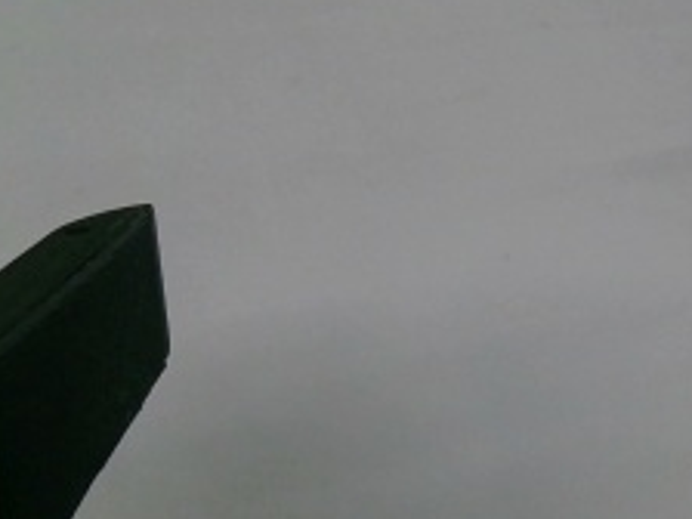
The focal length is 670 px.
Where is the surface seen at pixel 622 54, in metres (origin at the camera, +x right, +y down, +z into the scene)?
(0.125, -0.093, 0.287)

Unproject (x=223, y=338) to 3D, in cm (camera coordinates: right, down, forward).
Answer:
(-3.3, 2.1, 18.9)

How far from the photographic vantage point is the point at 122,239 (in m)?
0.087

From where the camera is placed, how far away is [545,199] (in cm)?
23.0

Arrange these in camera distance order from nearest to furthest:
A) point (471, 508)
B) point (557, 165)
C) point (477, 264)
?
point (471, 508), point (477, 264), point (557, 165)

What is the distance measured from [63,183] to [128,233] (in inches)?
5.64

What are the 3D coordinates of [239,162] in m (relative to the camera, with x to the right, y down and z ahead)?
(-0.035, -0.033, 0.229)

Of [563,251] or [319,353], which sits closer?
[319,353]

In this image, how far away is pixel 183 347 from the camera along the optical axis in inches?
7.35

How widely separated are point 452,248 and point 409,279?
0.020 metres

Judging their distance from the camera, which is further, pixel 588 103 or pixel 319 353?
pixel 588 103

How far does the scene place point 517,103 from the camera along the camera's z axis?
0.260 meters

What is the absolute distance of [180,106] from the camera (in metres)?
0.243

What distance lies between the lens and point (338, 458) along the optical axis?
0.561ft

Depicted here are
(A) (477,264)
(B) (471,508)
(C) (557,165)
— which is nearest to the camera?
(B) (471,508)

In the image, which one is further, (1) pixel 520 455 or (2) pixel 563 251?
(2) pixel 563 251

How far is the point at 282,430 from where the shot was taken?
175 millimetres

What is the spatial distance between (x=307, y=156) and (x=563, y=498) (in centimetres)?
13.6

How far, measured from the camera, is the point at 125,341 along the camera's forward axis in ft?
0.288

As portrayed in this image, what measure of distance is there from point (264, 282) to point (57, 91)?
109 mm

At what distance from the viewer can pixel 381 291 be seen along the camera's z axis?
7.96 inches

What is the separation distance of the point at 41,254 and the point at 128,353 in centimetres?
1.6
